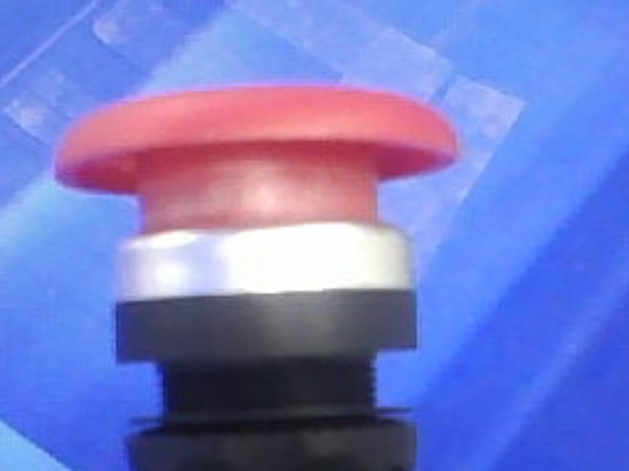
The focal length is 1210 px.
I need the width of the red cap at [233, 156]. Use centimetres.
The real-world width of the red cap at [233, 156] is close to 1.2 cm.
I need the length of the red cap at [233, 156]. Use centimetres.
At its longest, the red cap at [233, 156] measures roughly 3.7 cm.
